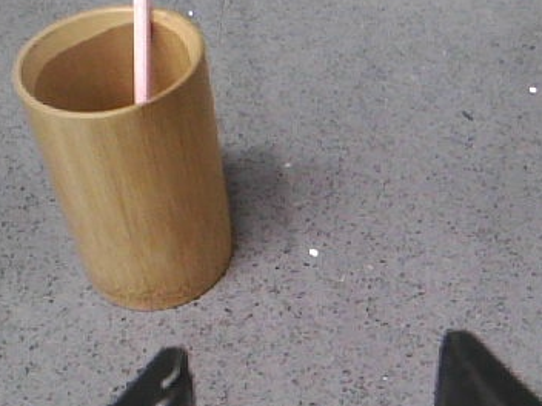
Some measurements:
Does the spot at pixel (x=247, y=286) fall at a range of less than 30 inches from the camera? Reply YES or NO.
YES
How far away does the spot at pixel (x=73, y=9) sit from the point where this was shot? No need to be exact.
24 inches
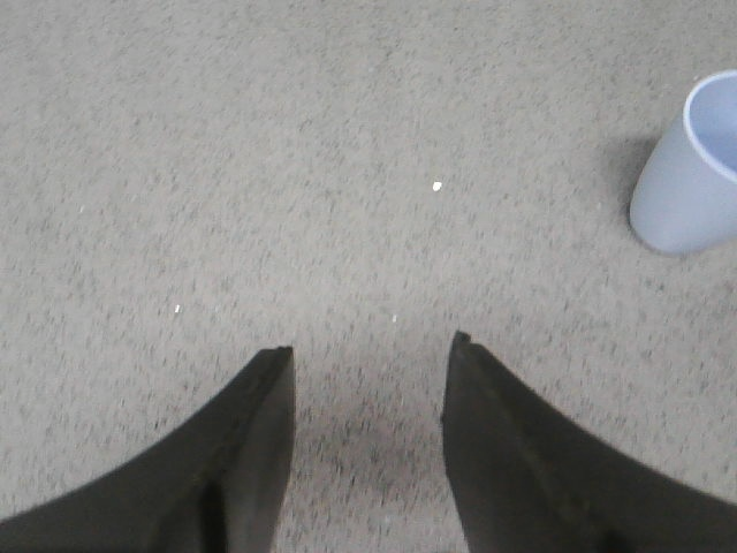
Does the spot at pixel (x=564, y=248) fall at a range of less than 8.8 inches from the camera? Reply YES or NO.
NO
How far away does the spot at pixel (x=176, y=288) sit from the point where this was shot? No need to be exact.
15 inches
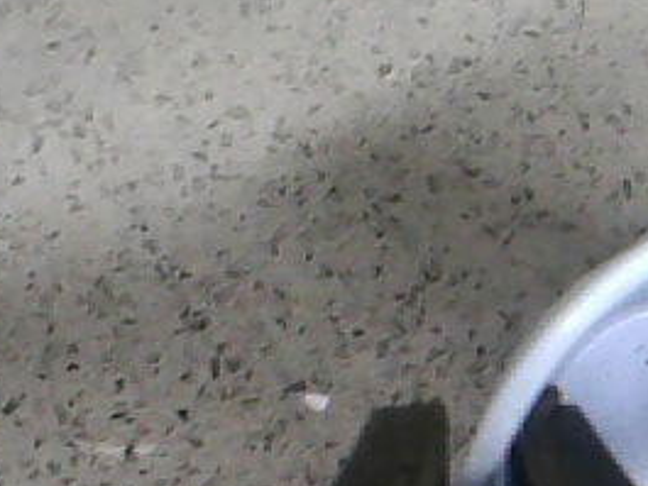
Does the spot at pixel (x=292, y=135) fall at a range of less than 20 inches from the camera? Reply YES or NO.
YES
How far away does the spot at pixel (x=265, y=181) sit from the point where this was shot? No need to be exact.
9 inches
